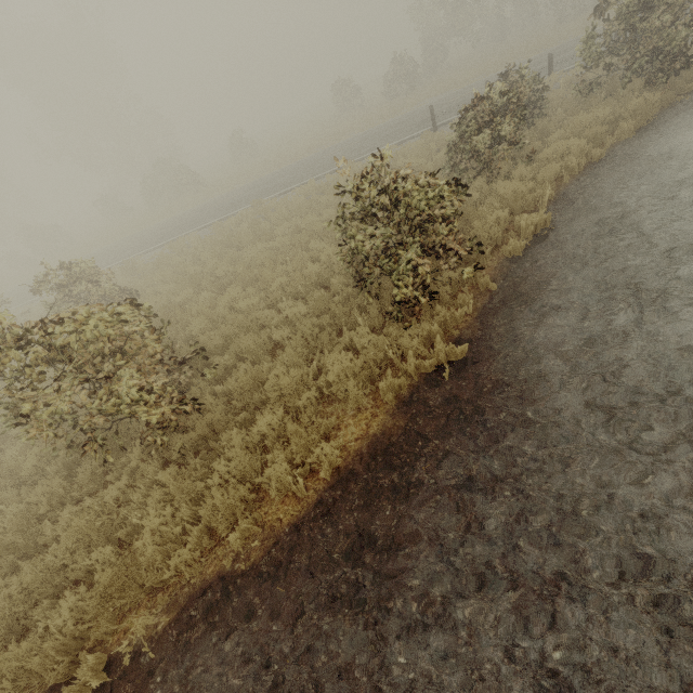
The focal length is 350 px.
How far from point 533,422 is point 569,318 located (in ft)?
6.42

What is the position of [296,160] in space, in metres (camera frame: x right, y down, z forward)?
(-3.46, -12.78, 23.84)

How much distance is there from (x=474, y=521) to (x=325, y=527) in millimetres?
1660

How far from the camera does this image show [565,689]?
100.0 inches

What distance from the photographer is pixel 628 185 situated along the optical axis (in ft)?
23.6

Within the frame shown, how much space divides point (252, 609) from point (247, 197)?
19.4 m

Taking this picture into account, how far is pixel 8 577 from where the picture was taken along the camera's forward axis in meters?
4.72

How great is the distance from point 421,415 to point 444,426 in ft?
1.16

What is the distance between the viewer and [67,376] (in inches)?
187

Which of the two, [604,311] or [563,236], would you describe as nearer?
[604,311]

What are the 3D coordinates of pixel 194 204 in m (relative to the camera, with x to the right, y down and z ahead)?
(-11.17, -10.45, 25.44)

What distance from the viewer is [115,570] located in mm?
3781

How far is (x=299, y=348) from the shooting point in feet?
20.2

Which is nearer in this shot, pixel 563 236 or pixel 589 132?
pixel 563 236

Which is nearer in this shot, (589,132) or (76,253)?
(589,132)

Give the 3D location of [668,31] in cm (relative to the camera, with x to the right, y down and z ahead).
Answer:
(790, -772, 850)

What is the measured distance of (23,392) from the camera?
4938 millimetres

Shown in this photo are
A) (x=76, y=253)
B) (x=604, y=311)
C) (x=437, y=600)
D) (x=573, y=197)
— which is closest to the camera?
(x=437, y=600)

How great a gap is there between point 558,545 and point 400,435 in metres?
1.98

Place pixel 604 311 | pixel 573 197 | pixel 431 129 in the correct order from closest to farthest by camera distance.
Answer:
1. pixel 604 311
2. pixel 573 197
3. pixel 431 129

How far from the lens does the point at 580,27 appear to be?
22.1 meters

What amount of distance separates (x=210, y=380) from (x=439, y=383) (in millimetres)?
4374

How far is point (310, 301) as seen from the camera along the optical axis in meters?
7.30
